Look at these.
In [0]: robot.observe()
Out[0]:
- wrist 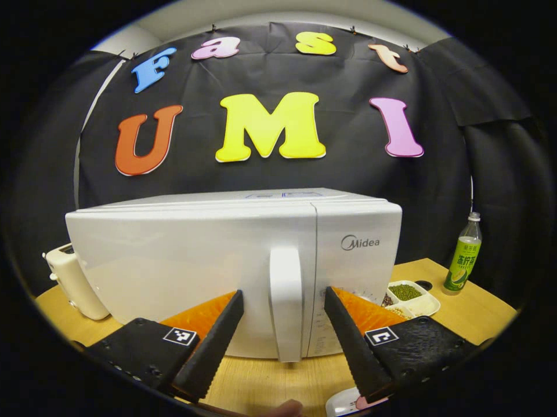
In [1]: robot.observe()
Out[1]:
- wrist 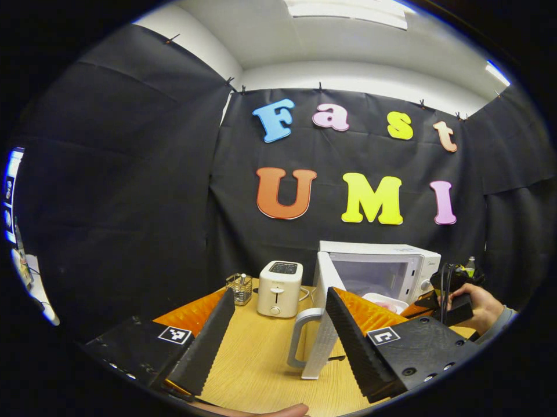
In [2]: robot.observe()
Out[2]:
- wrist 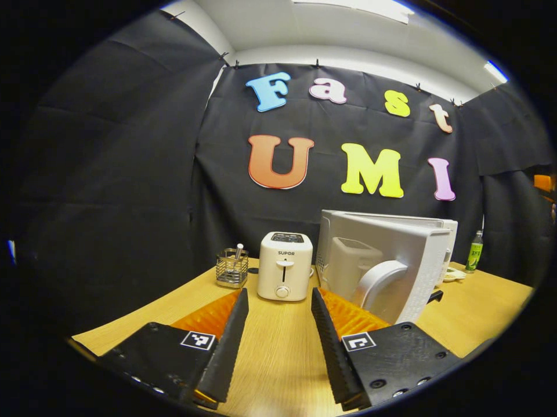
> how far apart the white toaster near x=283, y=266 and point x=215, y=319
29.4 cm
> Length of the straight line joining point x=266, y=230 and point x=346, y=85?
107.5 cm
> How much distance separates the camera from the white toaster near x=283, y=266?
37.4 cm
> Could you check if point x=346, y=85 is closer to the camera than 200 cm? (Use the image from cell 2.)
Yes
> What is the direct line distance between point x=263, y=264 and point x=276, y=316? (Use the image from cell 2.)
13.2 cm
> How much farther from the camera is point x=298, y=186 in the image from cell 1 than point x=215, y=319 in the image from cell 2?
84.4 cm
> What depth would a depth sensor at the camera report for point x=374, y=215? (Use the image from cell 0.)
11.8 cm
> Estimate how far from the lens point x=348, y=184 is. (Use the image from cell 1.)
90.7 cm
